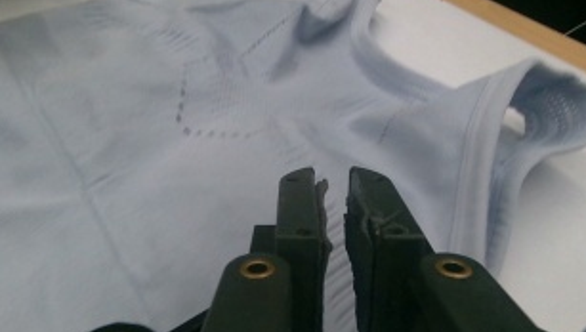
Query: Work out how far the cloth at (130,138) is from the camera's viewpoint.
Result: 22 centimetres
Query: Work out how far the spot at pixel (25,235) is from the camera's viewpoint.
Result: 17 centimetres
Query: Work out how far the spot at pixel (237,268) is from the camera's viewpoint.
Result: 7 centimetres
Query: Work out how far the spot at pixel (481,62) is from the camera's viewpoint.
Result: 31 centimetres
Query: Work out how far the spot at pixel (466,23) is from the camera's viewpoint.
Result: 35 centimetres
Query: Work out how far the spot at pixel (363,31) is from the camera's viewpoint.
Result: 31 centimetres
